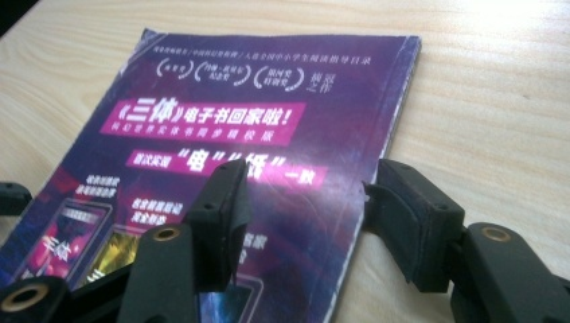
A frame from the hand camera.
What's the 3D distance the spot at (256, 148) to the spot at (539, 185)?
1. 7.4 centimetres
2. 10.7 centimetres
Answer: 2
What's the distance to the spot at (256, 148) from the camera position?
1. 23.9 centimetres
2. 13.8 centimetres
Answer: 2
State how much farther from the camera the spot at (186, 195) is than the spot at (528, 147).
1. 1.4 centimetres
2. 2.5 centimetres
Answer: 2
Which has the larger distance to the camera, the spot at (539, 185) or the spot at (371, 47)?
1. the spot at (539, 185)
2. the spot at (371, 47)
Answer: 2
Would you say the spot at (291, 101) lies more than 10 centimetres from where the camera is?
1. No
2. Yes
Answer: 2
